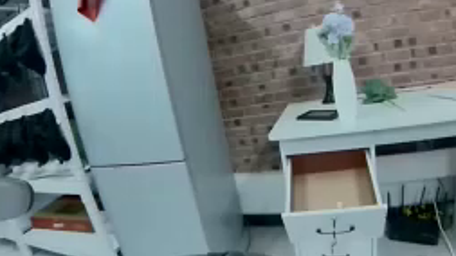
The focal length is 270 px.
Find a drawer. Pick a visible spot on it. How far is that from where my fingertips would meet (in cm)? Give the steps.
Where the fingertips would meet: pixel (217, 245), depth ≈ 10.7 cm
Drawer: pixel (330, 190), depth ≈ 95.4 cm
Forward = object depth - fingertip depth = 95.4 - 10.7 = 84.7 cm
Right of the fingertips ≈ 36.2 cm
Down from the fingertips ≈ 21.3 cm
Total distance = √(forward² + right² + down²) = √(84.7² + 36.2² + 21.3²) = 94.5 cm
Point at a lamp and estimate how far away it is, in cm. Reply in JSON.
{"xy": [318, 56], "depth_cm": 117.3}
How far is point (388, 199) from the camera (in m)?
1.356
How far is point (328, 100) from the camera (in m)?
1.263
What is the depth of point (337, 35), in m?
0.786
